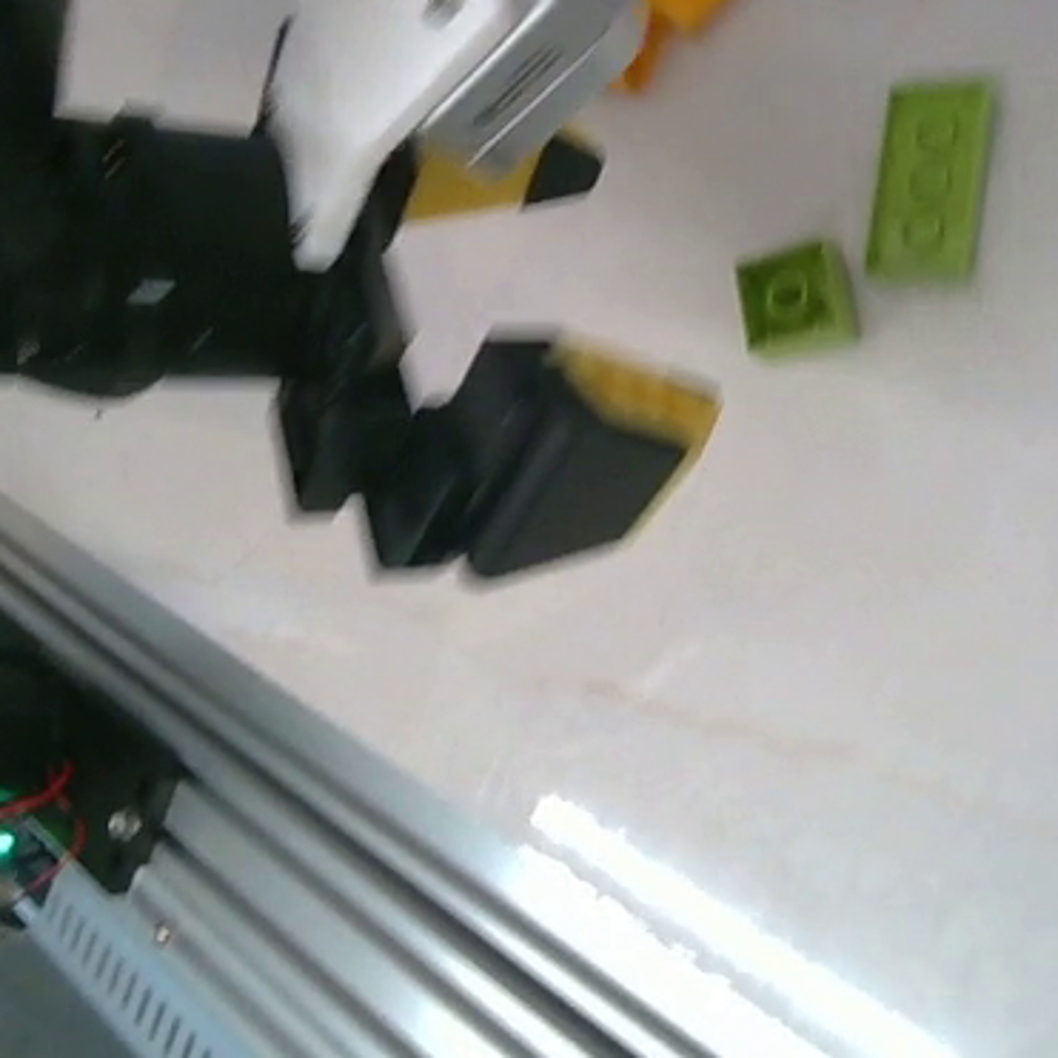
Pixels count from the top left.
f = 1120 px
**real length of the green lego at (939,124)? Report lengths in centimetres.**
close to 6.6 centimetres

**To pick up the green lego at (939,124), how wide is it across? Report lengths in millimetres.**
I'd put it at 34 millimetres.

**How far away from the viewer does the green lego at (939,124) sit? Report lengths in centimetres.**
About 35.8 centimetres from the camera.

